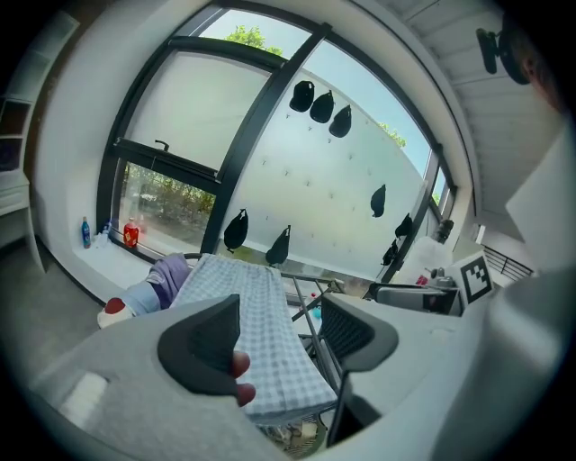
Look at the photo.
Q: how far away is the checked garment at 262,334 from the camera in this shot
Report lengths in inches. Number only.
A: 10.2
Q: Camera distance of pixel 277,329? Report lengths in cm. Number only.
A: 28.7
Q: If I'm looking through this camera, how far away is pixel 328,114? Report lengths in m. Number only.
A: 0.692
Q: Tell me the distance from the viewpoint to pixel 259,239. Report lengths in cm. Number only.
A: 88.6
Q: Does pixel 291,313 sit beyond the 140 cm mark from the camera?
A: Nope.
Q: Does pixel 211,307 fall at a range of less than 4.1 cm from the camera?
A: Nope.
